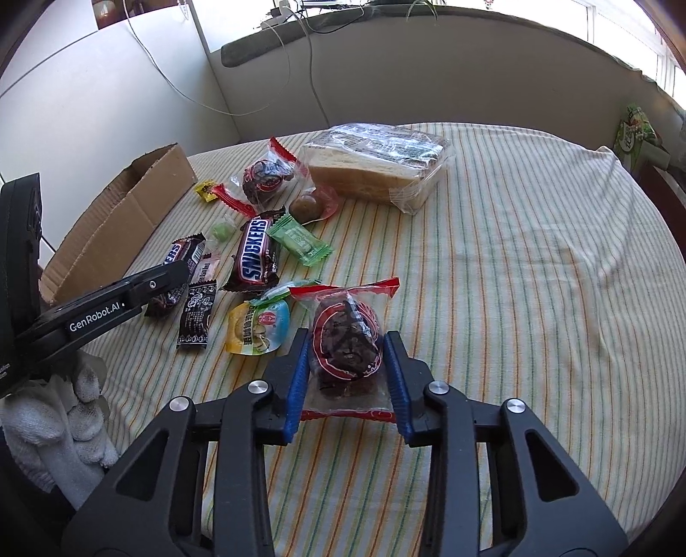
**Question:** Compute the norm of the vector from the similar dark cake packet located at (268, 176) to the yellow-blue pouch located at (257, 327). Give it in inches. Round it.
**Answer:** Around 6 inches

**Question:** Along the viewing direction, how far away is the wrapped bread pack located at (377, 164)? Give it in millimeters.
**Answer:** Around 180 millimeters

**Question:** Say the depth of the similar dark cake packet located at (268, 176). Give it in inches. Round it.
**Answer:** Around 9 inches

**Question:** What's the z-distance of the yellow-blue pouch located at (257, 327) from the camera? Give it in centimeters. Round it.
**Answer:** Around 14 centimeters

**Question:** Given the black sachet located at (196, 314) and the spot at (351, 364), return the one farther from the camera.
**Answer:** The black sachet located at (196, 314)

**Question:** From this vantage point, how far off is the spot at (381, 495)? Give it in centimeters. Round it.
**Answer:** Around 9 centimeters

